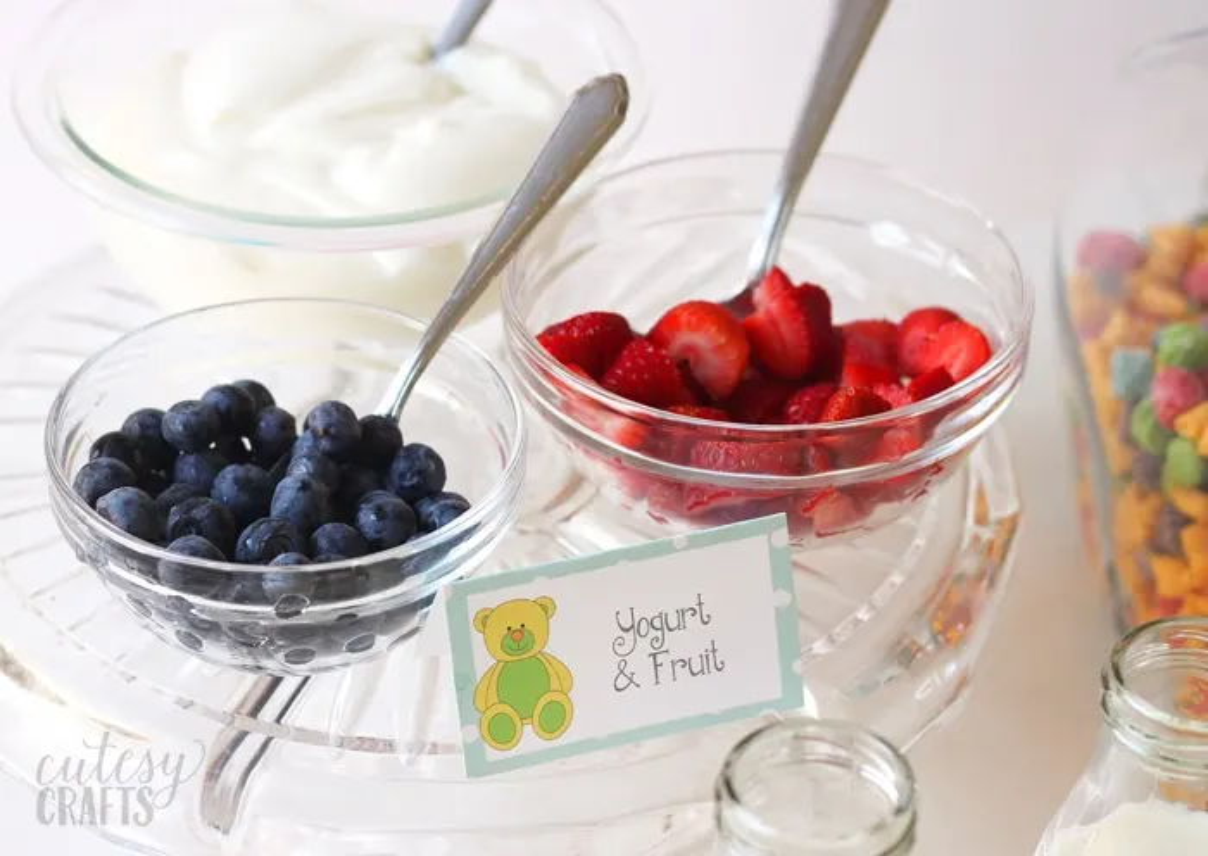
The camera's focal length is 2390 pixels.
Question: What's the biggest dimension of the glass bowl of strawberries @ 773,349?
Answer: 0.140 meters

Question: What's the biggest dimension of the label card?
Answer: 0.081 meters

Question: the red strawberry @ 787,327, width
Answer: 0.022 meters

